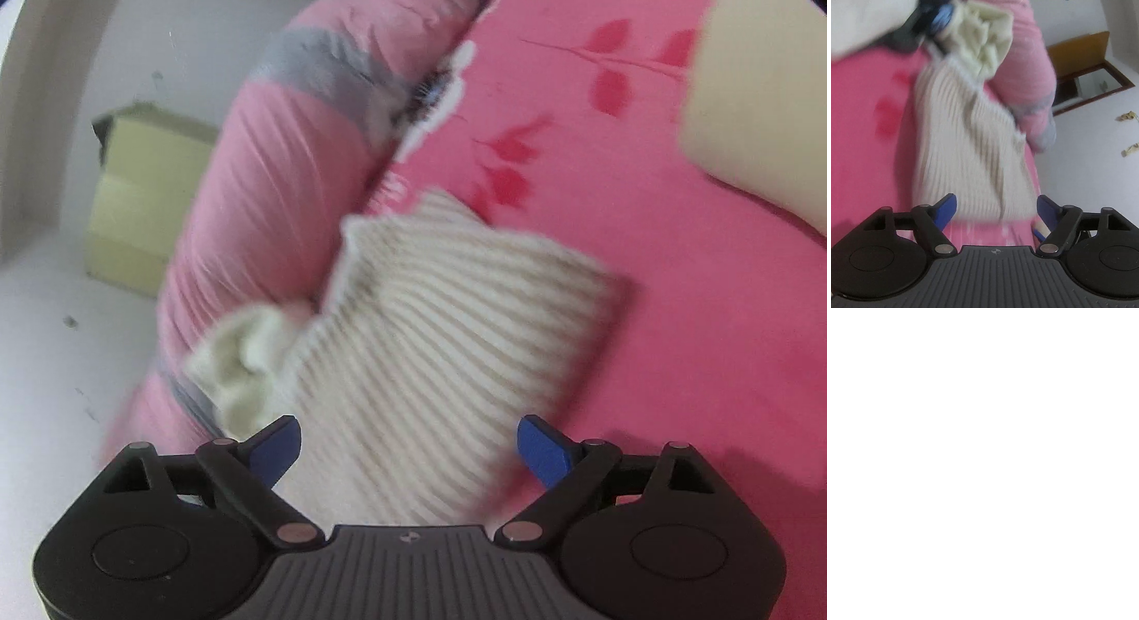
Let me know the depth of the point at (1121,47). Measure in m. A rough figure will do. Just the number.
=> 1.83
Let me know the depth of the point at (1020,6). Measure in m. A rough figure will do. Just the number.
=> 0.40
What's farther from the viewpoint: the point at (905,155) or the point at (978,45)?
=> point at (978,45)
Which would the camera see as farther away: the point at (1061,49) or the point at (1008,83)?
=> point at (1061,49)
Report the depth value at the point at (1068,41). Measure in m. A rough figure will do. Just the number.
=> 1.75
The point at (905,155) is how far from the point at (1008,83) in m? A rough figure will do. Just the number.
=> 0.54
